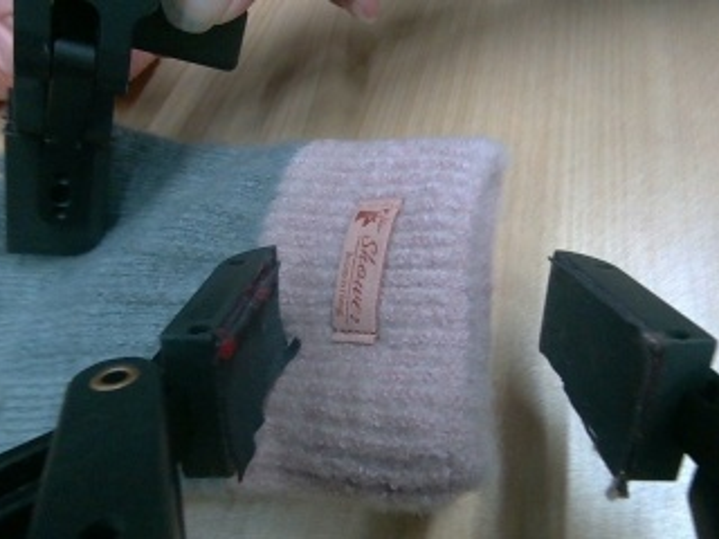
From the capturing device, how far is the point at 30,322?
0.410ft

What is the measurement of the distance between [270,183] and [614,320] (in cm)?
9.4

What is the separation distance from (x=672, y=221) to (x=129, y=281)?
14.3 cm

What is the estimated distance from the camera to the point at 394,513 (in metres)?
0.097

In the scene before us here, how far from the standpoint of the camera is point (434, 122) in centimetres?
16.3

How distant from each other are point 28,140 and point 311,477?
0.107 metres

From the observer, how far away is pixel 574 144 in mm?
148

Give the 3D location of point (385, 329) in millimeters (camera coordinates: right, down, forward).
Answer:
(6, 13, 106)

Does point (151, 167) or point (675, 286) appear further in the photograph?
point (151, 167)

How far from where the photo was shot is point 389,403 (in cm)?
9.8

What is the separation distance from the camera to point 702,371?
0.214 feet

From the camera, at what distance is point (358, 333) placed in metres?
0.104

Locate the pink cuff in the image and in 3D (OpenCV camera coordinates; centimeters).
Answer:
(398,337), at (0.8, 1.5, 10.4)

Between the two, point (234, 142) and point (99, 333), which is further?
point (234, 142)

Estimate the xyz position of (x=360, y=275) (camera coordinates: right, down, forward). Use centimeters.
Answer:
(0.0, 0.1, 9.9)

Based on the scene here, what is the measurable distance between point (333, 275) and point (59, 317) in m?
0.072

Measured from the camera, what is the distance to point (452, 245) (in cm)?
11.0
